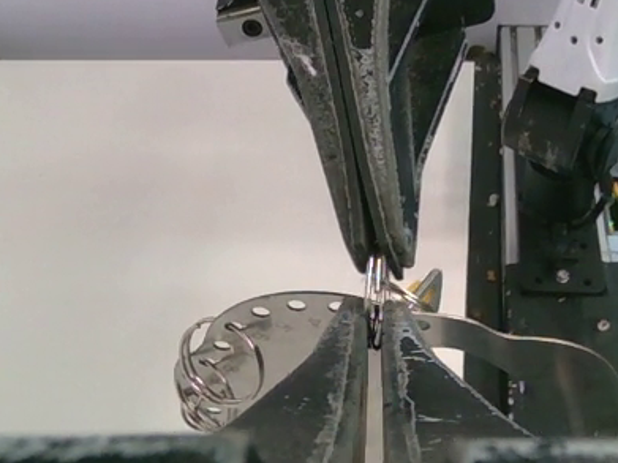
In the comparison between the spot at pixel (180,52) and the spot at pixel (588,92), the closer to the camera is the spot at pixel (588,92).
Out of the spot at pixel (62,229) and the spot at pixel (16,395), closest to the camera is the spot at pixel (16,395).
Between the spot at pixel (356,199) and the spot at pixel (546,266), the one lying at greater depth is the spot at pixel (546,266).
From the lens, the spot at pixel (542,89) is about fifty centimetres away.
